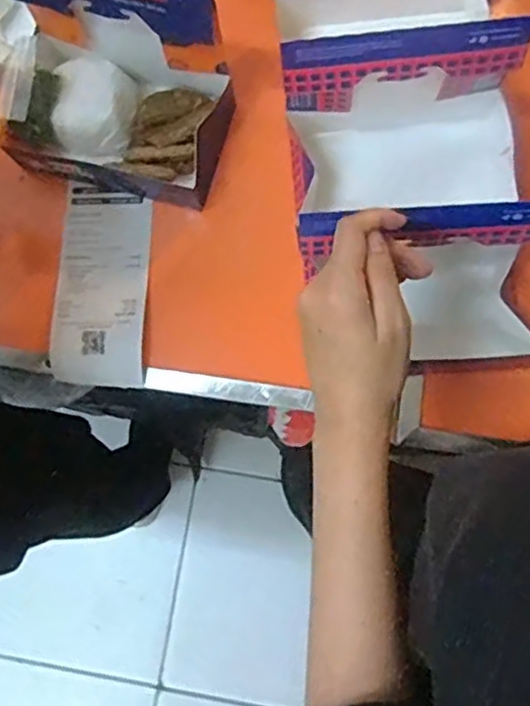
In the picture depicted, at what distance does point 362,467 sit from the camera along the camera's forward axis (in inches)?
15.42

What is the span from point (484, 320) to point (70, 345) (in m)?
0.346

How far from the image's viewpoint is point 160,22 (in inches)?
19.32

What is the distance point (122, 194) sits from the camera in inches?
23.82

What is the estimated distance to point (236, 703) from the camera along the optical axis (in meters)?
1.418

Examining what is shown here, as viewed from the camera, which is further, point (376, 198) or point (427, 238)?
point (376, 198)

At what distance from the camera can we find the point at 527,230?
1.432 feet

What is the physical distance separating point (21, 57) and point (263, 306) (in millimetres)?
291

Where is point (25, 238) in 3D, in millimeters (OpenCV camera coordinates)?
(-221, -108, 623)

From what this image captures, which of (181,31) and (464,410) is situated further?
(464,410)

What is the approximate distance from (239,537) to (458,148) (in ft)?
3.422

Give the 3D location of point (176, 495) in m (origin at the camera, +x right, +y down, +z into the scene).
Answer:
(-0.176, 0.277, 1.420)

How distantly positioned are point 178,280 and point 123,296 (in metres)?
0.048

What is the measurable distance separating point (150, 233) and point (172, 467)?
88.1cm

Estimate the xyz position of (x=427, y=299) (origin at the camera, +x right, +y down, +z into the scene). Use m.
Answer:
(0.139, -0.048, 0.580)

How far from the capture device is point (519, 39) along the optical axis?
445 millimetres

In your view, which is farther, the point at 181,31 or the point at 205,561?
the point at 205,561

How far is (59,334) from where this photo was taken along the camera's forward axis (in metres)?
0.576

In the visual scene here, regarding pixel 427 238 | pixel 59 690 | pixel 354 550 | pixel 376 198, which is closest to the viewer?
pixel 354 550

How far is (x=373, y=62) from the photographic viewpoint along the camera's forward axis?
45.8cm

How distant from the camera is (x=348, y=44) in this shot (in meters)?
0.449

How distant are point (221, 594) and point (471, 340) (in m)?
1.020

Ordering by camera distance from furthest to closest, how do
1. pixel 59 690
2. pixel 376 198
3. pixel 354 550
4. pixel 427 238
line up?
pixel 59 690 > pixel 376 198 > pixel 427 238 > pixel 354 550
